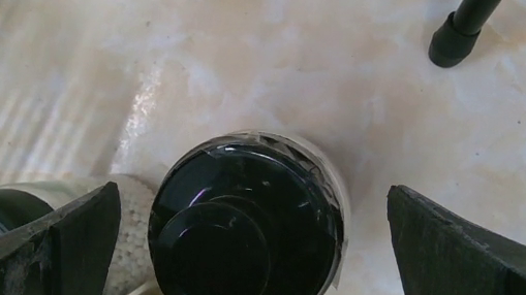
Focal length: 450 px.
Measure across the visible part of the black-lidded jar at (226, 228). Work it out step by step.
True size ≈ 5.7 cm
Edges: (150, 220), (346, 243)
Size in pixels = √((346 - 150)² + (243 - 220)²) = 197 px
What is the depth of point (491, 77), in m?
0.220
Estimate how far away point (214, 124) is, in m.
0.243
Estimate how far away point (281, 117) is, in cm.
23.7
